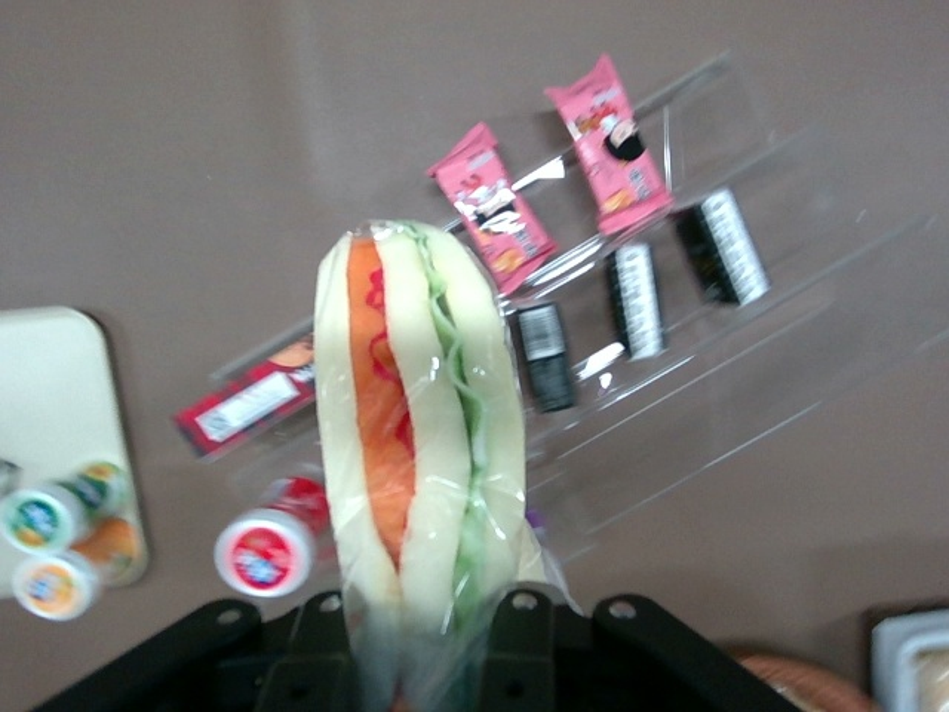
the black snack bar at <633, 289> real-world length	0.07 m
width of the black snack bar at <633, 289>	0.03 m
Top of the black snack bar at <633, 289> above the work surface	0.14 m
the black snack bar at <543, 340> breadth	0.03 m
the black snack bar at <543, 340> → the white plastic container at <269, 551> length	0.22 m
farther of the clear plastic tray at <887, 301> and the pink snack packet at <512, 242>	The clear plastic tray
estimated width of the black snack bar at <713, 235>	0.04 m
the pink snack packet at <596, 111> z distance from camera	0.43 m
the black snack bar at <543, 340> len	0.07 m
